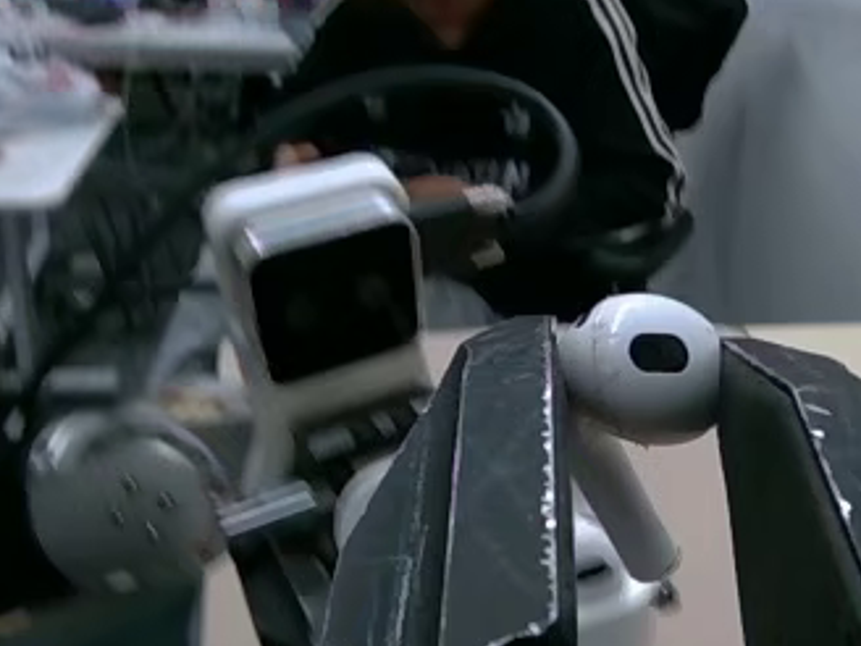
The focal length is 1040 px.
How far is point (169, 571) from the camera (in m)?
0.319
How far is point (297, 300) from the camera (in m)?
0.240
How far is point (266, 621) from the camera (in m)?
0.210
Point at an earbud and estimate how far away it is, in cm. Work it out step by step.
Position in the image: (644, 355)
Edge pixels: (639, 295), (639, 442)
Span in pixels = 442 − 295 = 147 px
Physical span ≈ 1.4 cm
Distance from the camera = focal length × physical span ÷ span in pixels = 1040 × 1.4 ÷ 147 = 9.9 cm
